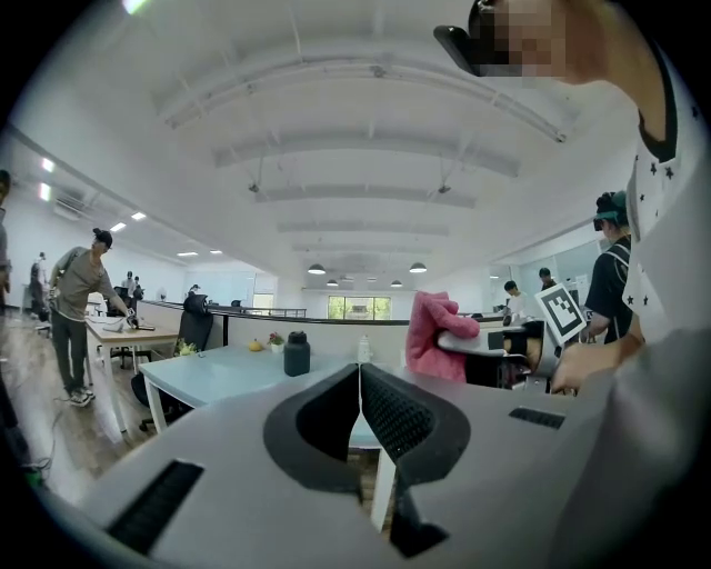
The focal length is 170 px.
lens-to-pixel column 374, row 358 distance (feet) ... 3.8
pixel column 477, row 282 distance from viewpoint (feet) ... 12.9
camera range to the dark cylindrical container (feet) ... 2.5
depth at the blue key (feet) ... Not found.
